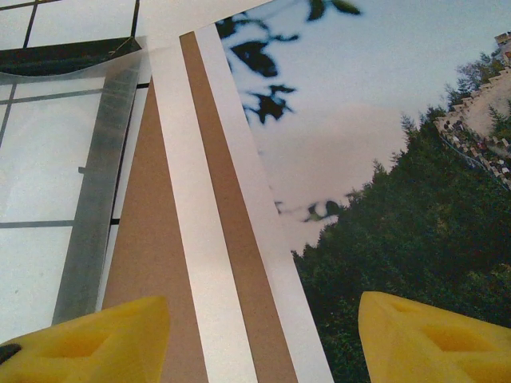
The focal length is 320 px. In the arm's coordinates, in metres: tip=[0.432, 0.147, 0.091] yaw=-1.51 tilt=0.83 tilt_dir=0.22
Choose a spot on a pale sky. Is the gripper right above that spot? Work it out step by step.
Pale sky: pixel (371, 67)
Spot straight below the gripper: (287, 310)
Offset right in the image ≈ 0.060 m
Offset up in the image ≈ 0.142 m
Image right, in the arm's axes = (cos(yaw), sin(yaw)) = (cos(-1.51), sin(-1.51)) = (0.061, -0.998)
Image up, in the arm's axes = (-sin(yaw), cos(yaw)) = (0.998, 0.061)
Move = offset right × image right + offset up × image up = 0.060 × (0.061, -0.998) + 0.142 × (0.998, 0.061) = (0.145, -0.051) m
Goal = tip + move = (0.432, 0.147) + (0.145, -0.051) = (0.577, 0.096) m
Distance to move = √(0.145² + (-0.051)²) = 0.154 m
Lined up (within 0.02 m)? 0.154 ≥ 0.02, so no
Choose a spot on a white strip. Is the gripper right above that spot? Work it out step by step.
White strip: pixel (307, 355)
Spot straight below the gripper: (287, 310)
Offset right in the image ≈ 0.009 m
Offset up in the image ≈ -0.021 m
Image right, in the arm's axes = (cos(yaw), sin(yaw)) = (cos(-1.51), sin(-1.51)) = (0.061, -0.998)
Image up, in the arm's axes = (-sin(yaw), cos(yaw)) = (0.998, 0.061)
Move = offset right × image right + offset up × image up = 0.009 × (0.061, -0.998) + (-0.021) × (0.998, 0.061) = (-0.020, -0.010) m
Goal = tip + move = (0.432, 0.147) + (-0.020, -0.010) = (0.412, 0.137) m
Distance to move = √((-0.020)² + (-0.010)²) = 0.022 m
Lined up (within 0.02 m)? 0.022 ≥ 0.02, so no
